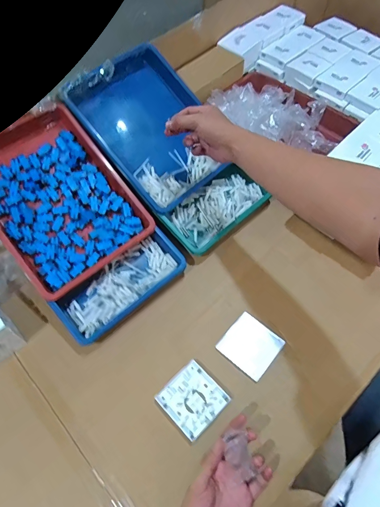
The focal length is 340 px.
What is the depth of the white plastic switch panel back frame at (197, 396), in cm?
54.5
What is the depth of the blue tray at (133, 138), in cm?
71.1
